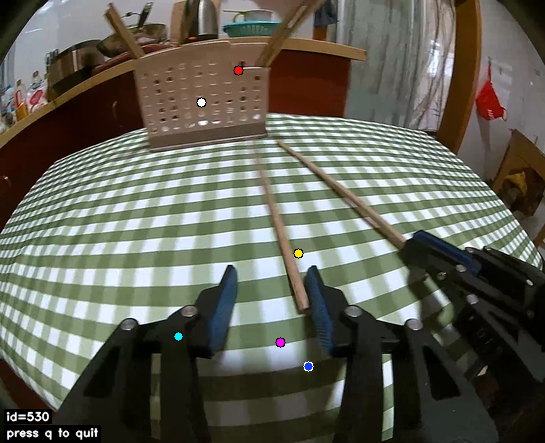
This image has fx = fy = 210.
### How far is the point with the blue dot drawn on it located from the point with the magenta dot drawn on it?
~2 centimeters

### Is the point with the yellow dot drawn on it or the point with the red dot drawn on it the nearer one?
the point with the yellow dot drawn on it

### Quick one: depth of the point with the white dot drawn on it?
~23 centimeters

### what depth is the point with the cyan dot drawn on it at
~6 centimeters

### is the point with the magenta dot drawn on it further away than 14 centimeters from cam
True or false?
false

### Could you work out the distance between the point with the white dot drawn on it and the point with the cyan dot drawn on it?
~26 centimeters

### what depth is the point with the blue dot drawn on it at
~9 centimeters

